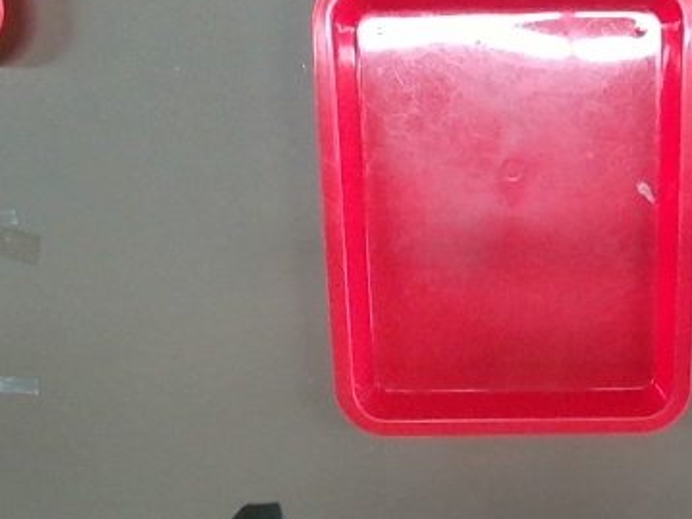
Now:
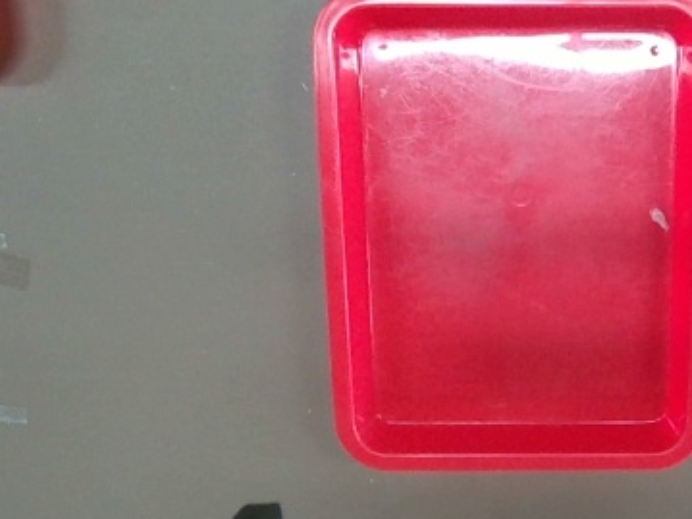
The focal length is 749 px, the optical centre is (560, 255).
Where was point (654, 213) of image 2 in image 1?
[640, 186]
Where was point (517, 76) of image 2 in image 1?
[508, 54]
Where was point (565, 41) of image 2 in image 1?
[555, 20]
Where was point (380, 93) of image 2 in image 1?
[377, 72]
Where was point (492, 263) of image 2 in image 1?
[485, 236]
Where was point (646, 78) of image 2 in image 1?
[632, 55]
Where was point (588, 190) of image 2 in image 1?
[577, 164]
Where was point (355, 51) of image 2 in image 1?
[352, 31]
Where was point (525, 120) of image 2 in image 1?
[516, 97]
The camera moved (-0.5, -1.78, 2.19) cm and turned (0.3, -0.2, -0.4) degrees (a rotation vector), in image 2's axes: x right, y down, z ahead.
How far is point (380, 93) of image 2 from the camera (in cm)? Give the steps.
In image 1: (377, 72)
Lens distortion: small
Corrected for the turn = (377, 72) rotated by (-0.3, 0.2, 0.4) degrees = (381, 75)
Parallax in y = 75 - 93 = -18 px
Pixels from centre = 75 - 255 = -180 px
Depth = (focal length · move down - pixels from centre · move ahead) / parallax = (749 · (-1.78) - (-180) · 2.19) / (-18) = (-1333.22 - (-394.2)) / (-18) = -939.02 / (-18) = 52.2 cm
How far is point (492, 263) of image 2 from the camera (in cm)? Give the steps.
In image 1: (485, 236)
Lens distortion: small
Corrected for the turn = (485, 236) rotated by (-0.3, 0.2, 0.4) degrees = (488, 239)
Parallax in y = 239 - 263 = -24 px
Pixels from centre = 239 - 255 = -16 px
Depth = (focal length · move down - pixels from centre · move ahead) / parallax = (749 · (-1.78) - (-16) · 2.19) / (-24) = (-1333.22 - (-35.04)) / (-24) = -1298.18 / (-24) = 54.1 cm
